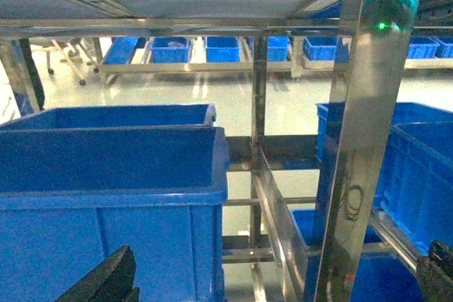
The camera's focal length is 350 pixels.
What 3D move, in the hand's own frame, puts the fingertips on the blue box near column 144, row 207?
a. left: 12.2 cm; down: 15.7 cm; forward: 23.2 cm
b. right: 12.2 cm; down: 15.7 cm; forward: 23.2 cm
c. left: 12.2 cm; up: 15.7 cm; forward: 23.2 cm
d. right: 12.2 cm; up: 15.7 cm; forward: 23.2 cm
a
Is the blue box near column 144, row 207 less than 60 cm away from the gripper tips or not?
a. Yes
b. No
a
